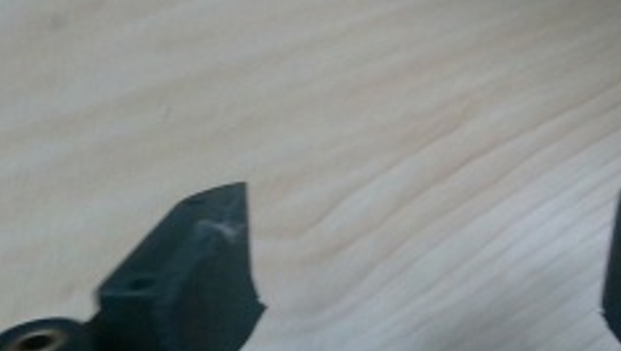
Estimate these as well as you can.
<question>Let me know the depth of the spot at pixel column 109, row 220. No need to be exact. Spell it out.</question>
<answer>Eighteen centimetres.</answer>
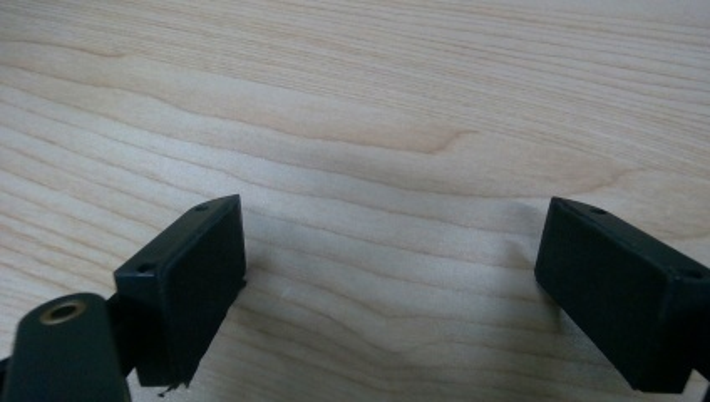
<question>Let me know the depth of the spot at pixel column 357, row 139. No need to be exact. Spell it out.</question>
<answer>Twelve centimetres.</answer>
